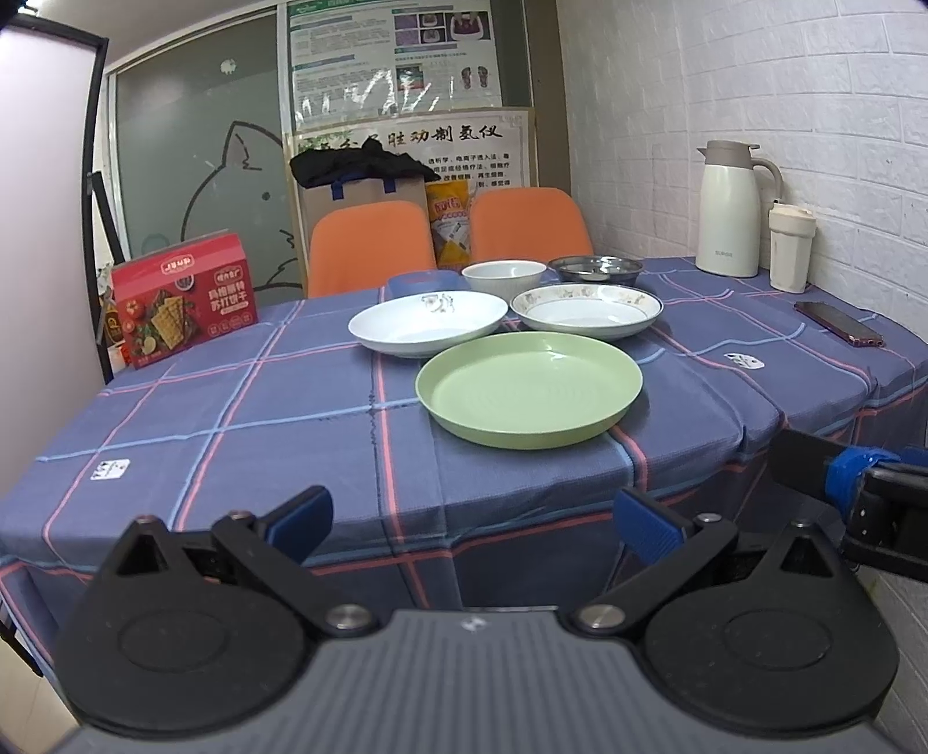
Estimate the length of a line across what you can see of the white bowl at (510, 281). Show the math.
Physical size ≈ 9.2 cm
Edges: (467, 281), (539, 281)
Size in pixels = 539 - 467 = 72 px
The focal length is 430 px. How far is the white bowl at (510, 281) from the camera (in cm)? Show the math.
Depth = focal length × physical size / size in pixels = 430 × 9.2 / 72 = 54.9 cm
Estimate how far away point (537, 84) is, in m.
1.352
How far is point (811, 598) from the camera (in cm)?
5.1
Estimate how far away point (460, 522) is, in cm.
24.4
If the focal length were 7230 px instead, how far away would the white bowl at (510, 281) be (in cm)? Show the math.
Depth = focal length × physical size / size in pixels = 7230 × 9.2 / 72 = 923.8 cm
